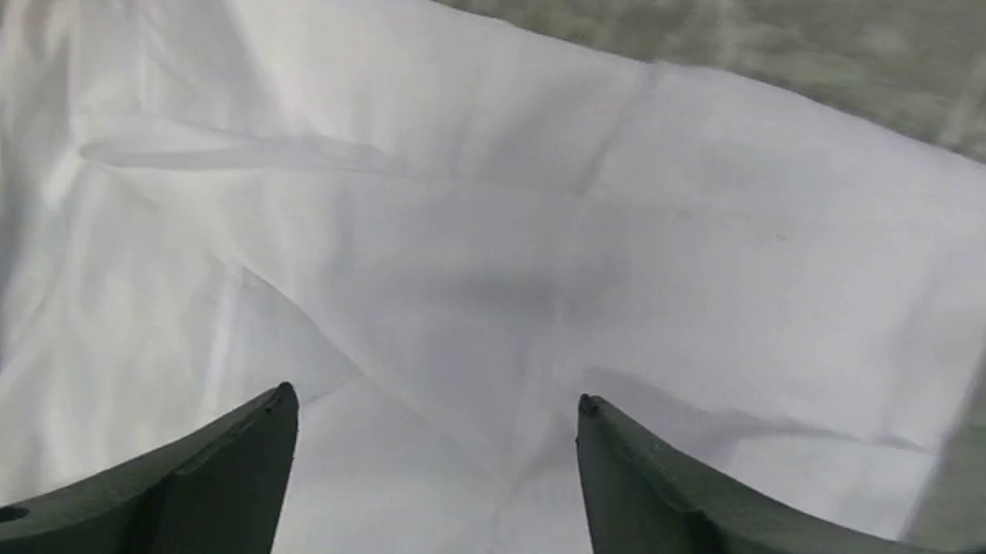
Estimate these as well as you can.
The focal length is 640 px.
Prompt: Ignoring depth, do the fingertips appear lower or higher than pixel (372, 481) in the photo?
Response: higher

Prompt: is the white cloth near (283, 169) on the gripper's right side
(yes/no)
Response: no

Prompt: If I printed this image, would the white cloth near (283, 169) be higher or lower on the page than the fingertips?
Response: higher

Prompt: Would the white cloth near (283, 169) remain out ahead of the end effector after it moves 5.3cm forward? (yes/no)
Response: yes

